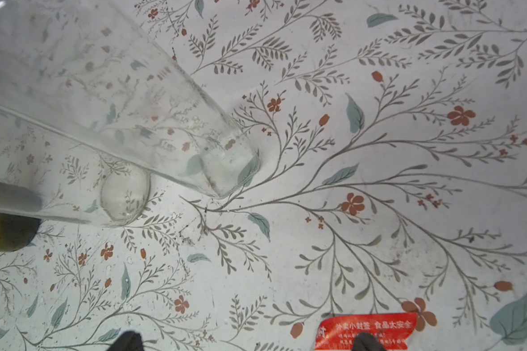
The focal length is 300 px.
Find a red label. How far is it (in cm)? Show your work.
Pixel: (391, 328)
Edges: (316, 331), (412, 331)
Size in pixels = 412 − 316 = 96 px
Real size ≈ 6.1 cm
Distance from the camera = focal length × real size / size in pixels = 300 × 6.1 / 96 = 19.1 cm
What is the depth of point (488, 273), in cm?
18.2
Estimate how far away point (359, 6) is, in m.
0.259
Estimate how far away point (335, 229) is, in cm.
22.5
